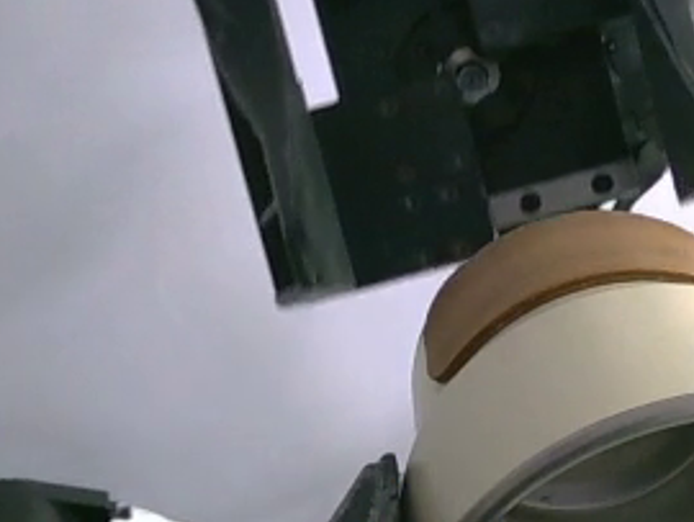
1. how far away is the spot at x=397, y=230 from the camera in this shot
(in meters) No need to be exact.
0.27 m.
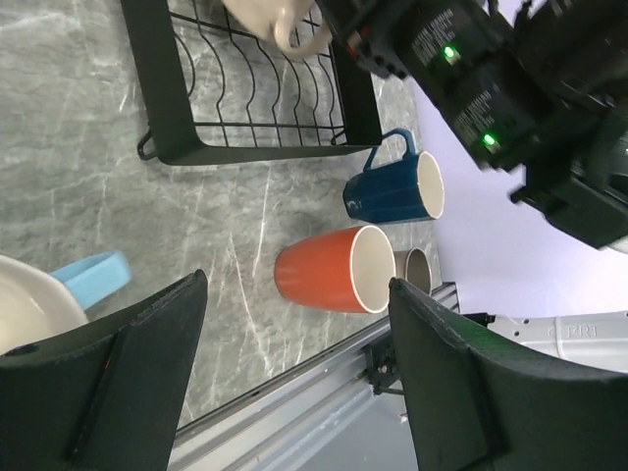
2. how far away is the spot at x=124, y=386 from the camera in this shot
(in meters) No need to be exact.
0.09 m.
